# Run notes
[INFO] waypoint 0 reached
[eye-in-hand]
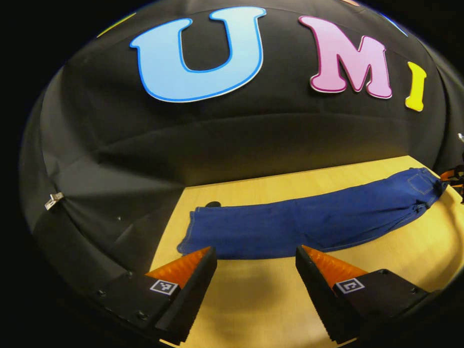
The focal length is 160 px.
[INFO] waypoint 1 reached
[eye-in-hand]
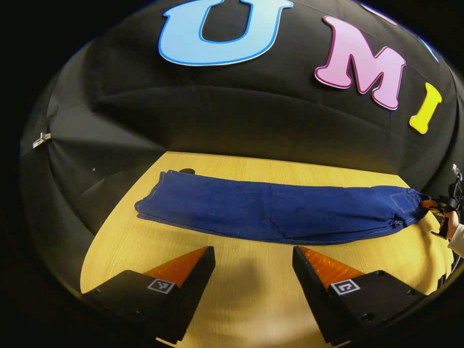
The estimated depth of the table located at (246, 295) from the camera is 19.1 centimeters.
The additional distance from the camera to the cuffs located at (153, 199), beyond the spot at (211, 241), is 8.0 centimeters.
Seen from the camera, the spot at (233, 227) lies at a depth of 31.0 centimeters.
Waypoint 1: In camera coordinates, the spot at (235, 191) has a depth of 41.0 centimeters.
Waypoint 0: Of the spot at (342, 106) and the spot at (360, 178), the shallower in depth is the spot at (342, 106).
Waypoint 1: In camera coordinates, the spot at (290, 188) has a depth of 42.2 centimeters.
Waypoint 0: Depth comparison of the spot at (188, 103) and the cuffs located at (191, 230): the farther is the cuffs located at (191, 230).
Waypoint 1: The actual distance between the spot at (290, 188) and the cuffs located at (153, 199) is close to 36.6 centimeters.
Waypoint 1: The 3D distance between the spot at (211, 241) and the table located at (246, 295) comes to 13.4 centimeters.
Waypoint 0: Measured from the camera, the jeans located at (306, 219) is 36.3 centimeters away.
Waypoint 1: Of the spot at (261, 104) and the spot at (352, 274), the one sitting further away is the spot at (261, 104).
